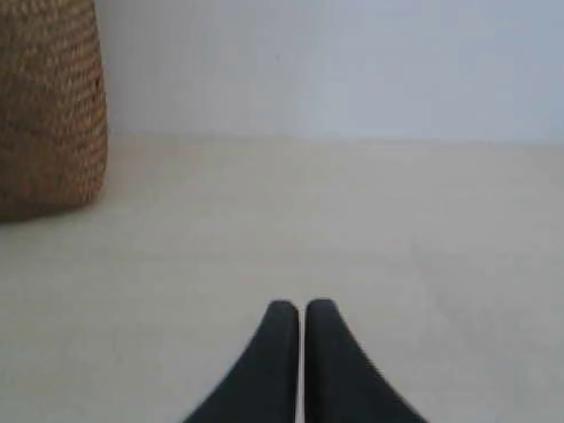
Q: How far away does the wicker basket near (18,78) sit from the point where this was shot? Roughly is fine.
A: Estimated at 0.45 m.
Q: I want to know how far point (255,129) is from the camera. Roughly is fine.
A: That's 0.68 m.
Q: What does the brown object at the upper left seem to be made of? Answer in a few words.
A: Woven wicker or similar fibre
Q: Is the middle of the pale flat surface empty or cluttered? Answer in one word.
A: Empty
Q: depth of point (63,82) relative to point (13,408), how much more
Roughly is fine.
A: Approximately 0.12 m.
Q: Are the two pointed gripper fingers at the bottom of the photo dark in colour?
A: Yes, both gripper fingers are dark.
